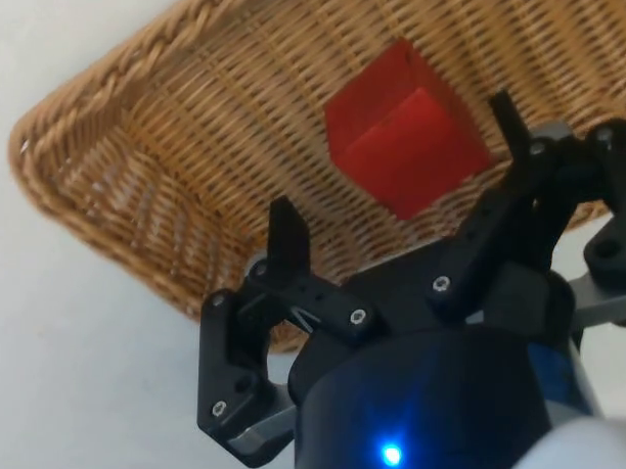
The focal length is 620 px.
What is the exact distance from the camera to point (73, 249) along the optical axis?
384mm

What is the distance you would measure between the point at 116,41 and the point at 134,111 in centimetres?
3.3

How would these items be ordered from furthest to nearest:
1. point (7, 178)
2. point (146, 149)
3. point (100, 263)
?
point (100, 263), point (7, 178), point (146, 149)

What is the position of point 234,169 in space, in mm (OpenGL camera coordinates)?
(-41, 35, -330)

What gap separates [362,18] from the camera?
0.283m

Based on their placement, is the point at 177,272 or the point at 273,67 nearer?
the point at 273,67

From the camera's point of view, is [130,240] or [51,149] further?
[130,240]

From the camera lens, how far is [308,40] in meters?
0.288

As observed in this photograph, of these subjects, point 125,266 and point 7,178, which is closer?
point 125,266

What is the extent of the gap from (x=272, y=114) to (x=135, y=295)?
6.75 inches

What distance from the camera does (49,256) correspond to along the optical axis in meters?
0.387

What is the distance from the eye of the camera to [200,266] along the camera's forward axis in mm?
336

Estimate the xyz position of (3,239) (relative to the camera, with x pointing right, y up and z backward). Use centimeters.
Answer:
(-18.5, -0.3, -37.7)

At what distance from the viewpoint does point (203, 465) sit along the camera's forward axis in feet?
1.805

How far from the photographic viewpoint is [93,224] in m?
0.290

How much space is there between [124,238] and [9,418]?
28.4 centimetres

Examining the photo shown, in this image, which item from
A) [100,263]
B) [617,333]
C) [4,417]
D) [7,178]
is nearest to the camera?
[7,178]

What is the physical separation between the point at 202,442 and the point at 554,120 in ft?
1.250

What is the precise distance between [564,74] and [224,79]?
0.535ft

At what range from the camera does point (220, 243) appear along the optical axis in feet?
1.141

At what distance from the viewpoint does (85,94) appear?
0.255 m

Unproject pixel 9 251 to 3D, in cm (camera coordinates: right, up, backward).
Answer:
(-18.5, -1.1, -38.4)
